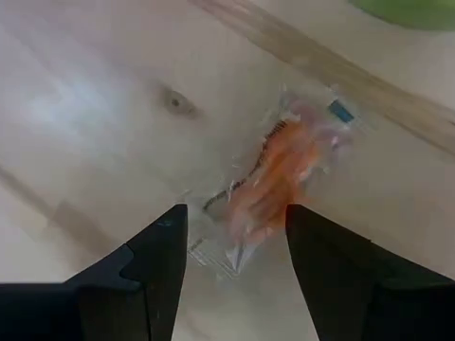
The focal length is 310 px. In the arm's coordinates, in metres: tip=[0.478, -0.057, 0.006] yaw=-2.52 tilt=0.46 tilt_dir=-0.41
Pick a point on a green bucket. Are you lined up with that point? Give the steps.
Green bucket: at (424, 14)
Going straight down, the gripper lands at: (248, 219)
Gap right in the image: about 0.060 m
Gap up in the image: about 0.072 m
Image right, in the arm's axes = (cos(yaw), sin(yaw)) = (cos(-2.52), sin(-2.52)) = (-0.813, -0.582)
Image up, in the arm's axes = (-sin(yaw), cos(yaw)) = (0.582, -0.813)
Move = gap right * image right + gap up * image up = 0.060 * (-0.813, -0.582) + 0.072 * (0.582, -0.813) = (-0.007, -0.093) m
New position = tip + move = (0.478, -0.057) + (-0.007, -0.093) = (0.471, -0.150) m
Length of the move = sqrt((-0.007)^2 + (-0.093)^2) = 0.093 m
Lined up (within 0.02 m)? 0.093 >= 0.02, so no
